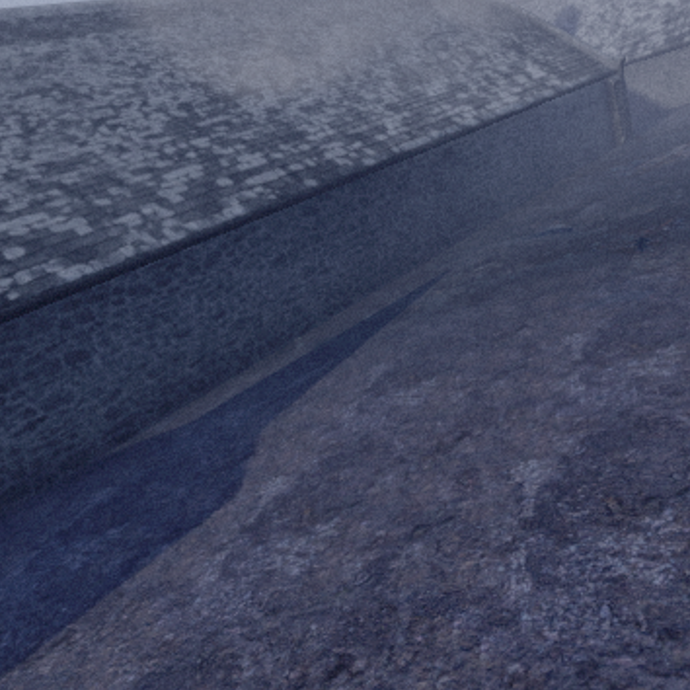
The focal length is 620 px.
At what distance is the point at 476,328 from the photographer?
10720mm

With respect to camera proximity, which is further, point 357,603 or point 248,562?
point 248,562

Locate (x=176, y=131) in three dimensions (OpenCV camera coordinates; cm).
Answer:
(-374, -483, 1497)

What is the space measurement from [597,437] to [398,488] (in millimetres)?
2197

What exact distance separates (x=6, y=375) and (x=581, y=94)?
22023mm

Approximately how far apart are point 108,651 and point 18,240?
7.94 meters

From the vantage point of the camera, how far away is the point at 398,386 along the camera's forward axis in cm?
950

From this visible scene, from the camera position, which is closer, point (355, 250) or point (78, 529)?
point (78, 529)

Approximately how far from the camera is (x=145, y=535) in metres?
7.96

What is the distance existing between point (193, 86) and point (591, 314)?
39.5 feet

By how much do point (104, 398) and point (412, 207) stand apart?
9466mm

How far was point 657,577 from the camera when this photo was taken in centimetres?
428

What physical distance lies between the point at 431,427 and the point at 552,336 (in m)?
2.72

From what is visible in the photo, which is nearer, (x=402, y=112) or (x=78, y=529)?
(x=78, y=529)

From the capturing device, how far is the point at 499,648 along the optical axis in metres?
4.26

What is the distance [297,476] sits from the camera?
793cm

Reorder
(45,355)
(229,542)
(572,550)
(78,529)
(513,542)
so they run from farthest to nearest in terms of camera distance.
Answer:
(45,355) > (78,529) > (229,542) > (513,542) > (572,550)

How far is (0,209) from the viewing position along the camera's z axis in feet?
39.3

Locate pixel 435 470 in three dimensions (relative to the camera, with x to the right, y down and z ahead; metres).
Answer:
(1.04, 1.41, 6.83)

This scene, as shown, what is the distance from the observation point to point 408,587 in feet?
17.1

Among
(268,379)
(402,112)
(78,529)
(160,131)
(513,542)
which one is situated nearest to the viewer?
(513,542)

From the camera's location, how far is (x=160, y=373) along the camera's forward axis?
40.1 feet

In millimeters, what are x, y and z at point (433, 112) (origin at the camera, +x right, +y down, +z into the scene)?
(2720, -6875, 18652)
